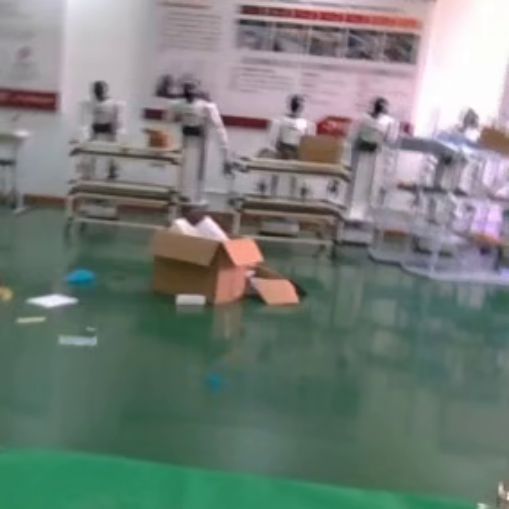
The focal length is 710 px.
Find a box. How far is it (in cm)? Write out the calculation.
Location: (192, 266)
Edge pixels: (152, 262), (247, 273)
Span in pixels = sqrt((247 - 152)**2 + (273 - 262)**2) = 96 px
Actual span ~ 59.9 cm
Distance from the camera = focal length * actual span / span in pixels = 710 * 59.9 / 96 = 443.0 cm
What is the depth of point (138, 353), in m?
3.513
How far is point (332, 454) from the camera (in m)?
2.666
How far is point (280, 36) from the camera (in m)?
5.399
